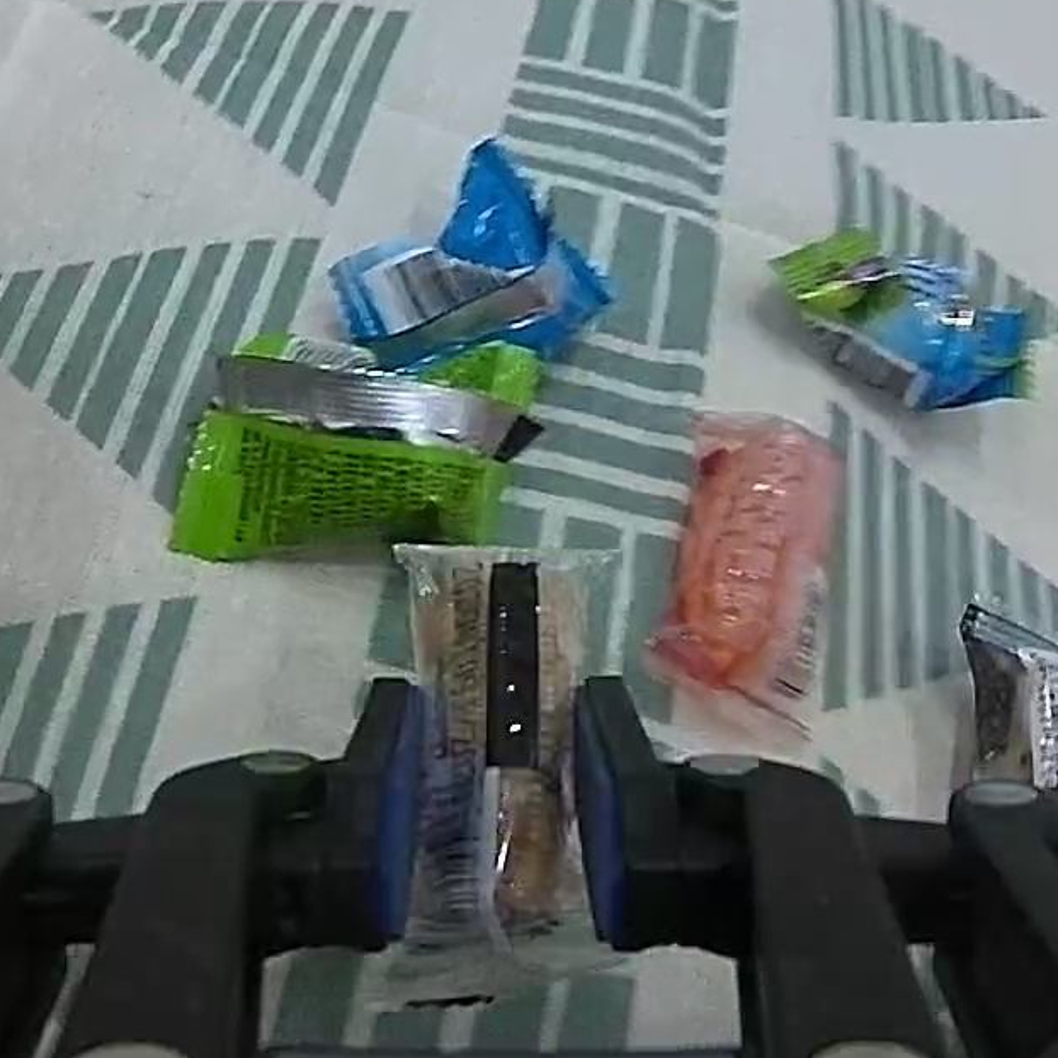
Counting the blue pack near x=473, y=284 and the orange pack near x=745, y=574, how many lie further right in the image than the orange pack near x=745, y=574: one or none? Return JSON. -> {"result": "none"}
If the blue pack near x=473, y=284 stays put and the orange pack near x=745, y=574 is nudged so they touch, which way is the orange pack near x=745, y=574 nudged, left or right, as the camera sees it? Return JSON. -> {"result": "left"}
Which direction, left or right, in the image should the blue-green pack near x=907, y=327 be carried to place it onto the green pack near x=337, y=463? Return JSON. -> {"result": "left"}
